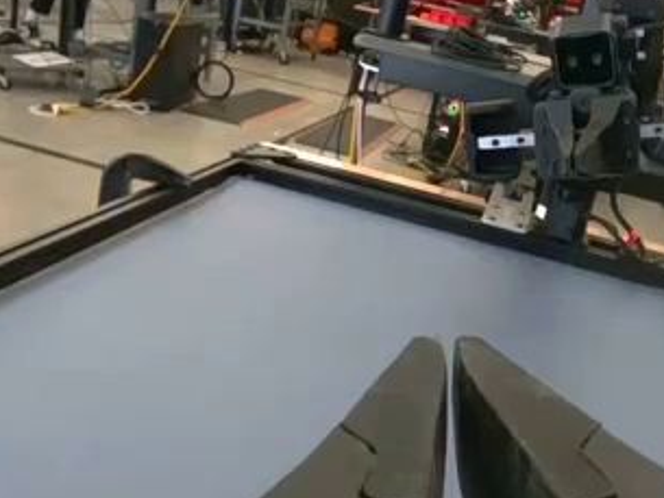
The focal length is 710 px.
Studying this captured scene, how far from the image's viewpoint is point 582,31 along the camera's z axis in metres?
0.506

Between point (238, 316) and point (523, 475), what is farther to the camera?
point (238, 316)

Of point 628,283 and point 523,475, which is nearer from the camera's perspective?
point 523,475

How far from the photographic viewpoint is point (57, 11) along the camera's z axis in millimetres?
4890

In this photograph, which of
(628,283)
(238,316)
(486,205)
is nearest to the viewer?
(238,316)

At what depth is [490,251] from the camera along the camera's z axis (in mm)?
728

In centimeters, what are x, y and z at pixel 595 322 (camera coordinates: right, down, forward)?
(23.0, 6.5, 59.9)

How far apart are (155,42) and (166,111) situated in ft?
1.477

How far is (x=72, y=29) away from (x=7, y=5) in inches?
27.85

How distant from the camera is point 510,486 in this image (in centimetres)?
7.3

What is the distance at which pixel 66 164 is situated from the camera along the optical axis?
3469 mm

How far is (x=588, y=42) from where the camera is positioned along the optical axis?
1.672 ft

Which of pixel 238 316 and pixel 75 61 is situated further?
pixel 75 61

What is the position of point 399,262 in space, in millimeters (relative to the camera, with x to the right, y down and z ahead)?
(64, 12, 657)

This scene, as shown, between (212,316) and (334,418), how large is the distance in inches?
5.21

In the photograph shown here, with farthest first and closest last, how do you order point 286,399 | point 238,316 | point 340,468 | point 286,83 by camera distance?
point 286,83, point 238,316, point 286,399, point 340,468

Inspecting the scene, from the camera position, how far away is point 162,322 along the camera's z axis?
1.569 feet

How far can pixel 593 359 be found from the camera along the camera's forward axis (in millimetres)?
535

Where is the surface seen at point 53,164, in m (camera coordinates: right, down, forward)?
(-1.311, -0.403, 3.438)

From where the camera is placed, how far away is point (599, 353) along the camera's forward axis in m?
0.544

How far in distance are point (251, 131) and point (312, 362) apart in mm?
4289

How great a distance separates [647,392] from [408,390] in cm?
48.0

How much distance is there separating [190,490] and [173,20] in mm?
4638
